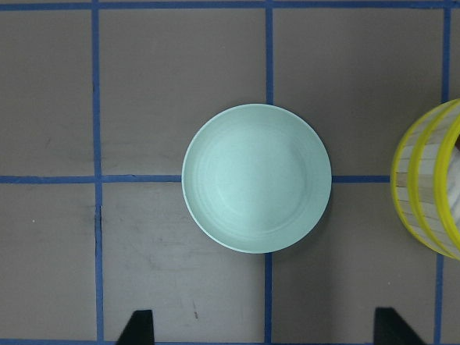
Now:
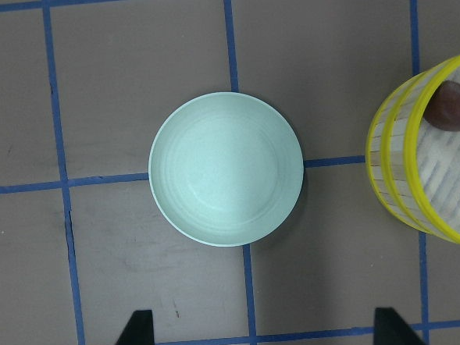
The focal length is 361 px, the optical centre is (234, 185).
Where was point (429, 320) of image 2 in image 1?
[441, 341]
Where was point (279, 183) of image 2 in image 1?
[306, 196]
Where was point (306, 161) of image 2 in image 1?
[333, 176]
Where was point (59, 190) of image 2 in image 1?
[93, 184]
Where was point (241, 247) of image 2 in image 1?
[264, 255]
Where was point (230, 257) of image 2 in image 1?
[252, 264]
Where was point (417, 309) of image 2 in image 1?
[430, 329]
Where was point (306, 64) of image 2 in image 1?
[340, 83]
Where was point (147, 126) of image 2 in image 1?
[182, 131]
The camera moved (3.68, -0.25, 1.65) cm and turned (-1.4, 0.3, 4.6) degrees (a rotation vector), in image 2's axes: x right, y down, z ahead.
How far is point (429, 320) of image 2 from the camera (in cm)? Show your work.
Match in image 1: (441, 341)
Lens distortion: small
With the camera's turn undone = (441, 341) rotated by (1.4, -0.3, -4.6) degrees = (448, 313)
Shift in x = 448 - 429 = 19 px
Pixels from centre = 448 - 234 = 214 px
Depth = (focal length · move right - pixels from centre · move ahead) / shift = (361 · 3.68 - 214 · 1.65) / 19 = (1328.48 - 353.1) / 19 = 975.38 / 19 = 51.3 cm
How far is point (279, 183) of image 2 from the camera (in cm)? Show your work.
Match in image 1: (306, 196)
Lens distortion: small
With the camera's turn undone = (306, 196) rotated by (1.4, -0.3, -4.6) degrees = (304, 181)
Shift in x = 304 - 279 = 25 px
Pixels from centre = 304 - 234 = 70 px
Depth = (focal length · move right - pixels from centre · move ahead) / shift = (361 · 3.68 - 70 · 1.65) / 25 = (1328.48 - 115.5) / 25 = 1212.98 / 25 = 48.5 cm
